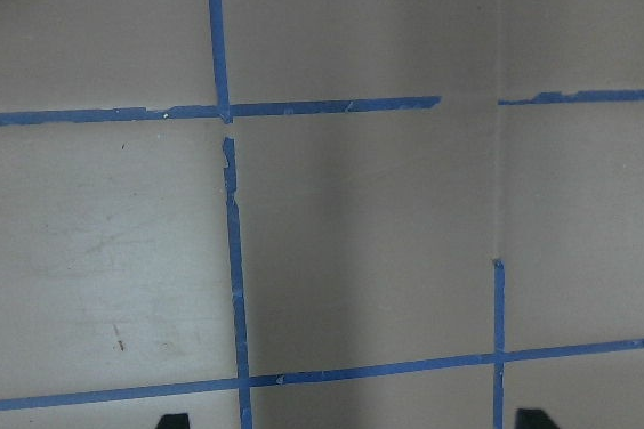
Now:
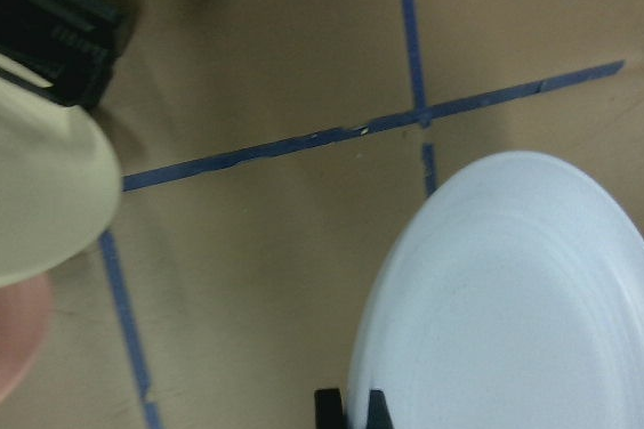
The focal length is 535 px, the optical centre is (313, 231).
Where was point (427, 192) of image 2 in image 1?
[225, 182]
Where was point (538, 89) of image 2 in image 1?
[345, 107]
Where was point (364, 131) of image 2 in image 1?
[165, 115]
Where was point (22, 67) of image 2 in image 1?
out of view
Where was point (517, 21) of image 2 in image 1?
[326, 40]
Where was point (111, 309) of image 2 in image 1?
out of view
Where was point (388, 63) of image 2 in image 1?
[194, 58]
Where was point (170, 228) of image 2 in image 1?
out of view
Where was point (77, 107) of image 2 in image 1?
out of view
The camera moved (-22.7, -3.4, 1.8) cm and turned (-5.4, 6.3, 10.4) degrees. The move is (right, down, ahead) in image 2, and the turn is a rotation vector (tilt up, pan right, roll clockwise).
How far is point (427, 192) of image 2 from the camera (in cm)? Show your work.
Same point in image 1: (225, 182)
Lens distortion: small
Without the rotation = (225, 182) rotated by (5.4, -6.3, -10.4) degrees = (150, 152)
Parallax in x = 150 - 427 = -277 px
Pixels from centre = 150 - 313 = -163 px
Depth = (focal length * move right - pixels from centre * move ahead) / parallax = (535 * (-22.7) - (-163) * 1.8) / (-277) = (-12144.5 - (-293.4)) / (-277) = -11851.1 / (-277) = 42.8 cm
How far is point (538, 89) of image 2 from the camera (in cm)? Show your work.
Same point in image 1: (345, 107)
Lens distortion: small
Without the rotation = (345, 107) rotated by (5.4, -6.3, -10.4) degrees = (258, 54)
Parallax in x = 258 - 538 = -280 px
Pixels from centre = 258 - 313 = -55 px
Depth = (focal length * move right - pixels from centre * move ahead) / parallax = (535 * (-22.7) - (-55) * 1.8) / (-280) = (-12144.5 - (-99)) / (-280) = -12045.5 / (-280) = 43.0 cm
